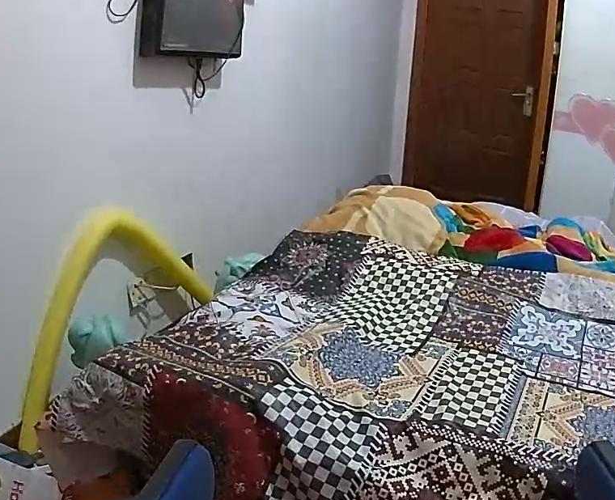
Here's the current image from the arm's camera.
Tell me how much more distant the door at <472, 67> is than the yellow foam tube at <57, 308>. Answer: The door at <472, 67> is 1741 mm farther back.
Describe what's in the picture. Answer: A bedroom with a bed under a patchwork cover and colorful bedding, a bent yellow foam tube by the wall, a dark box mounted on the wall, and a brown door at the back.
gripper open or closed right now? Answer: Open, blue tips are wide apart
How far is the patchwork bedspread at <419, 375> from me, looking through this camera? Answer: Its depth is about 682 mm.
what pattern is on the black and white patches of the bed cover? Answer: Mostly a checkerboard
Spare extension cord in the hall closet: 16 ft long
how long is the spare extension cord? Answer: The spare extension cord is 16 ft long.
